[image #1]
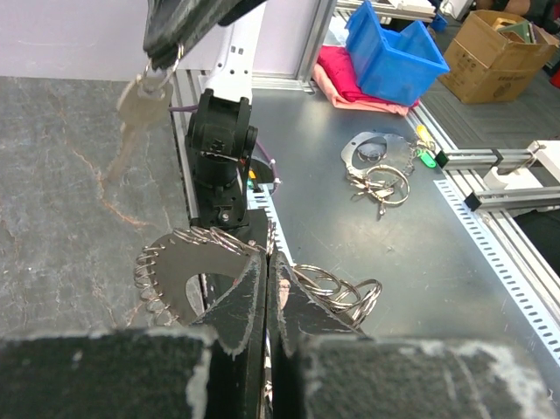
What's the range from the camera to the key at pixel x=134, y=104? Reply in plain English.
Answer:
From where the picture was taken, the key at pixel x=134, y=104 is about 14.9 cm away.
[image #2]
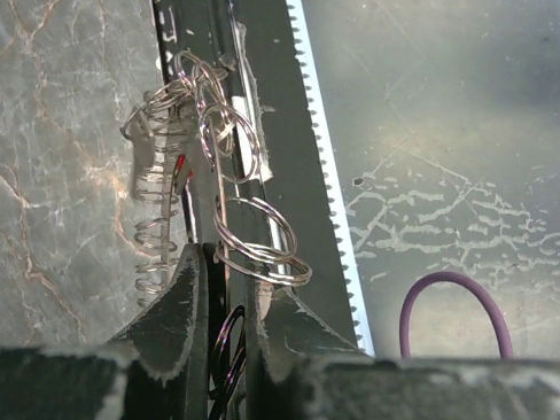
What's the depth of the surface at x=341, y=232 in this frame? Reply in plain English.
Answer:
The depth at the surface at x=341, y=232 is 40.6 cm.
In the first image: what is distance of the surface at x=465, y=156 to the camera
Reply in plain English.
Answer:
Along the camera's viewing axis, the surface at x=465, y=156 is 77.4 cm out.
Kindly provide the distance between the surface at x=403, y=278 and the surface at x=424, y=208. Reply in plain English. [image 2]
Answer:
A string stretched from the surface at x=403, y=278 to the surface at x=424, y=208 would measure 6.5 cm.
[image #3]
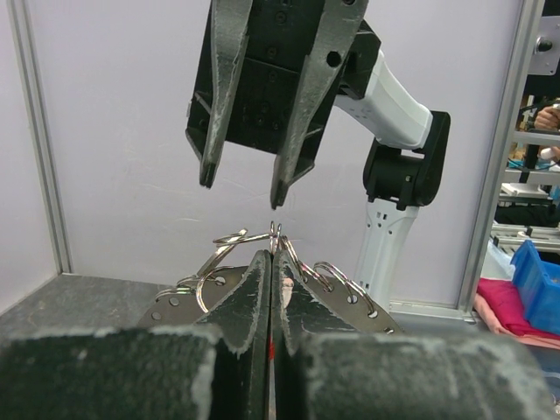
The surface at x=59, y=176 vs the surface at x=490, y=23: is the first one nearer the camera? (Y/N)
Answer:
N
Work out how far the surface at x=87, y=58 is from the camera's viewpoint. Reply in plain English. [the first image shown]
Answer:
The estimated depth of the surface at x=87, y=58 from the camera is 69.0 cm.
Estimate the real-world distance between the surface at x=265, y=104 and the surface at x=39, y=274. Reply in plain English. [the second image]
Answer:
The surface at x=265, y=104 and the surface at x=39, y=274 are 21.4 cm apart.
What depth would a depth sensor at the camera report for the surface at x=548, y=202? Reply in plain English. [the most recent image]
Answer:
The depth of the surface at x=548, y=202 is 155.6 cm.
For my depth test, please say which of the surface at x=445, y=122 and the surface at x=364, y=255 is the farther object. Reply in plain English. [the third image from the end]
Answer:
In terms of distance to the camera, between the surface at x=445, y=122 and the surface at x=364, y=255 the larger belongs to the surface at x=445, y=122.
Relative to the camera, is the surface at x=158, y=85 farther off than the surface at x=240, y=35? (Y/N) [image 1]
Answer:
N
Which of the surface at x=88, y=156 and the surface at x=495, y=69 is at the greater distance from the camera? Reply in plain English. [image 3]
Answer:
Of the surface at x=88, y=156 and the surface at x=495, y=69, the one farther from the camera is the surface at x=88, y=156.
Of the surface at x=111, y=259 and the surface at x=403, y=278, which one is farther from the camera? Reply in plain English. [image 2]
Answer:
Checking the surface at x=403, y=278 against the surface at x=111, y=259, the farther from the camera turns out to be the surface at x=403, y=278.
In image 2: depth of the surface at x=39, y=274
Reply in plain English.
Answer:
Along the camera's viewing axis, the surface at x=39, y=274 is 32.2 cm out.
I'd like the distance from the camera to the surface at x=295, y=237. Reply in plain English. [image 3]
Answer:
The camera sees the surface at x=295, y=237 at a depth of 89.7 cm.
